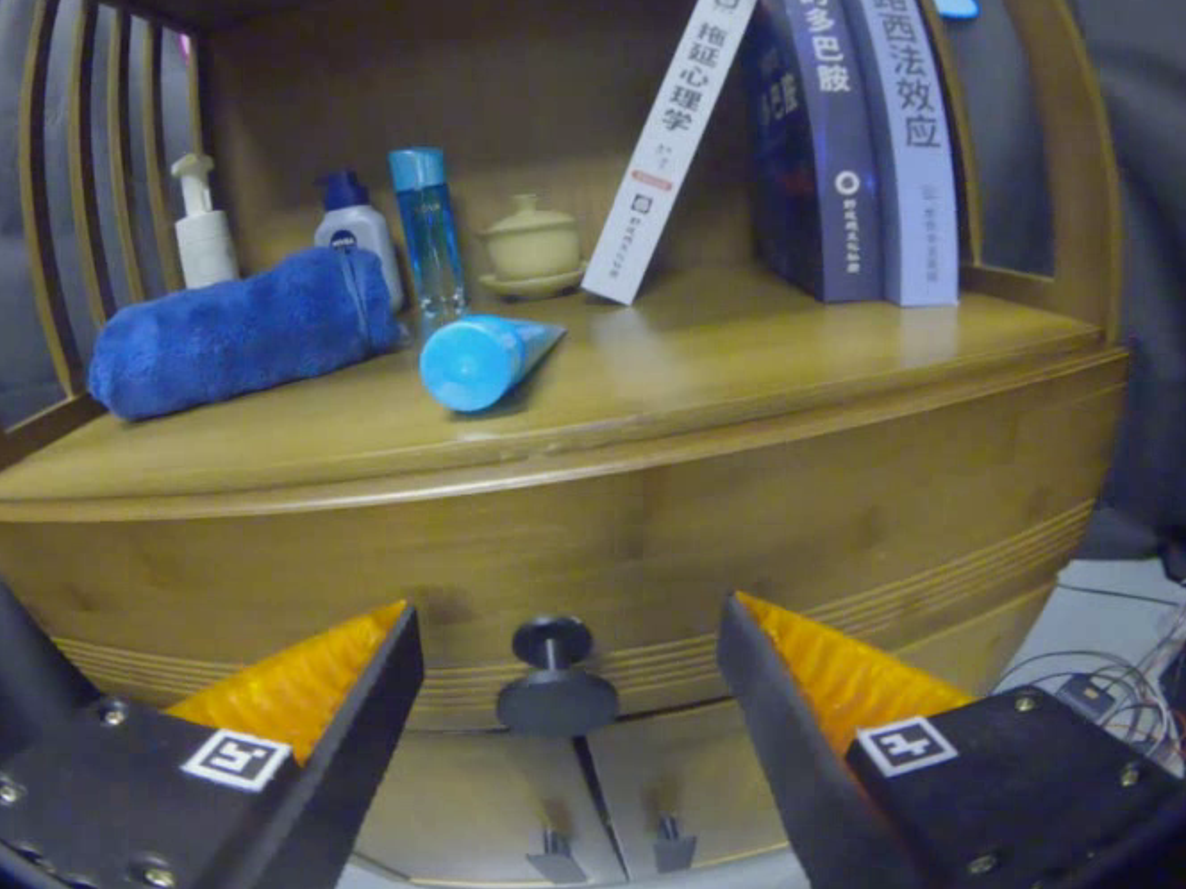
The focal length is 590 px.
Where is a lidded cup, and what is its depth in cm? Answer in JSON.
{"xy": [531, 245], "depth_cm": 39.0}
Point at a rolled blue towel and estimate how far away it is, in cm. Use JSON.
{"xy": [238, 332], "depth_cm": 25.1}
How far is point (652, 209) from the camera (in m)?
0.326
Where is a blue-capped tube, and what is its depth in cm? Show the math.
Pixel: (484, 359)
Endpoints: (420, 354), (529, 374)
Apparent size = √((529 − 420)² + (374 − 354)²) = 111 px
Physical size ≈ 3.6 cm
Distance from the camera = focal length × physical size ÷ apparent size = 590 × 3.6 ÷ 111 = 19.1 cm
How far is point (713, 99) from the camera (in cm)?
29.4
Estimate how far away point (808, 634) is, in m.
0.119
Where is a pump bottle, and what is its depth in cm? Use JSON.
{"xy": [200, 227], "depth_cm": 37.2}
